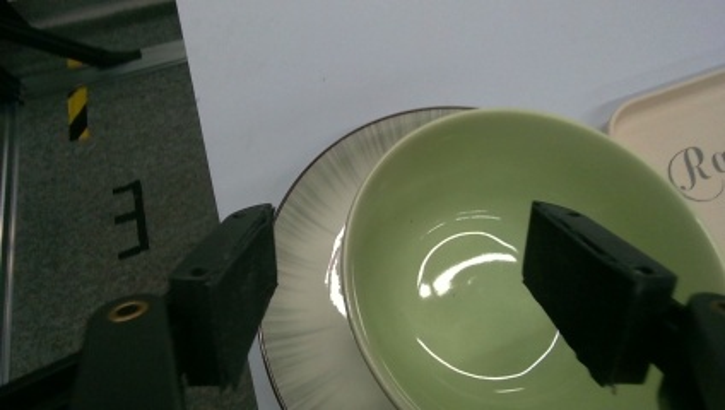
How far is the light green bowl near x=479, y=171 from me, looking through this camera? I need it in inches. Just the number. 6.3
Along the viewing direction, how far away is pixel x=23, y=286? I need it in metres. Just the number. 0.761
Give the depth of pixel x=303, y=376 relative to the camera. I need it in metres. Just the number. 0.154
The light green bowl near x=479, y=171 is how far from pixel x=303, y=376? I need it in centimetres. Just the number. 11.4
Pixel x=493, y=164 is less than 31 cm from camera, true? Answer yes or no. Yes
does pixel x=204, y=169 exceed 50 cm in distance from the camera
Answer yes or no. Yes
